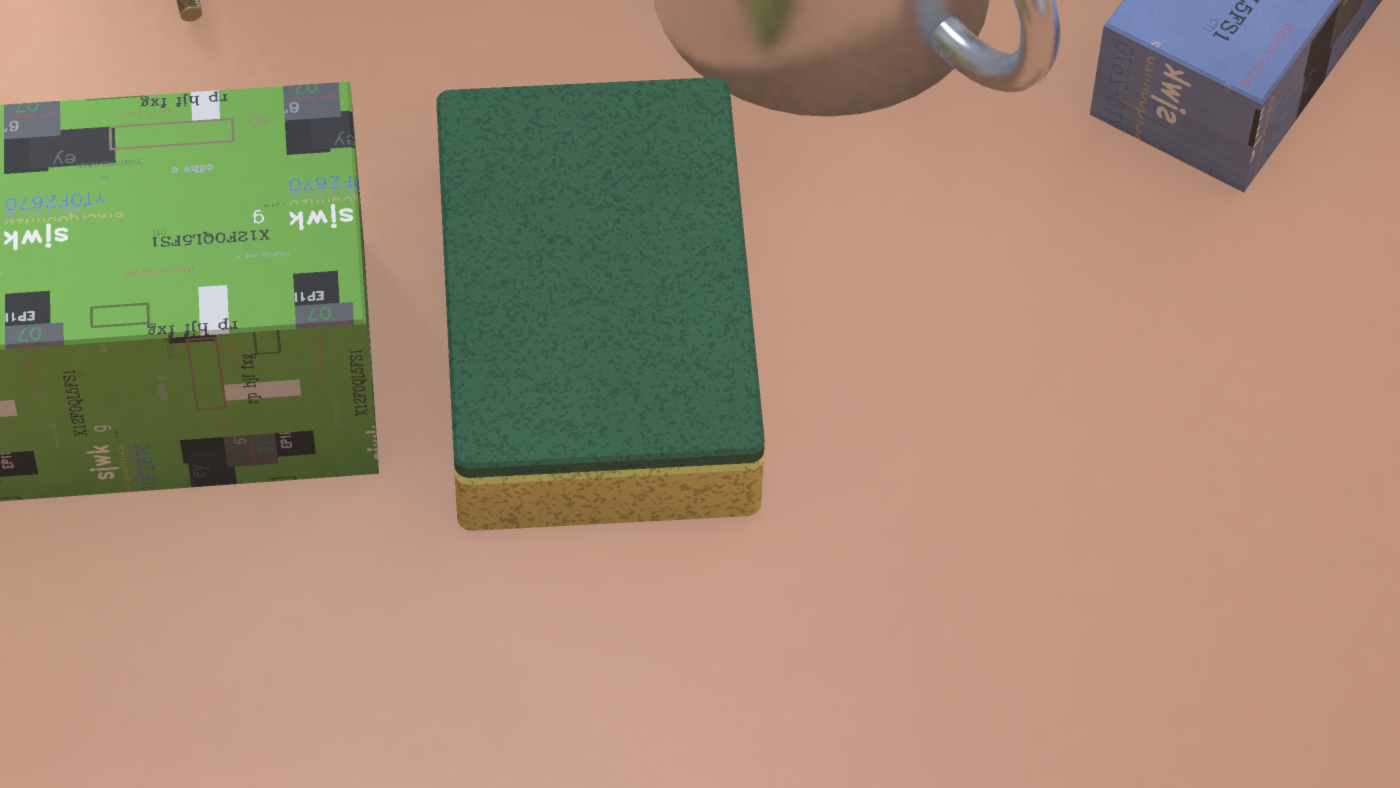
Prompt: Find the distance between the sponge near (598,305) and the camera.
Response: 998 mm.

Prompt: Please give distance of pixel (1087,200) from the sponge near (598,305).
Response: 140 mm.

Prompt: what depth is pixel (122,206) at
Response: 968 mm.

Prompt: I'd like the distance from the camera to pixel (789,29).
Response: 1042 mm.

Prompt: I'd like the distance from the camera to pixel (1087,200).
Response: 1057 mm.

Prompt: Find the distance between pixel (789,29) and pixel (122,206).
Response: 182 mm.

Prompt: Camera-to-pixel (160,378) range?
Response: 962 mm.

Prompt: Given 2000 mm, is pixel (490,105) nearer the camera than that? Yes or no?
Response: Yes.

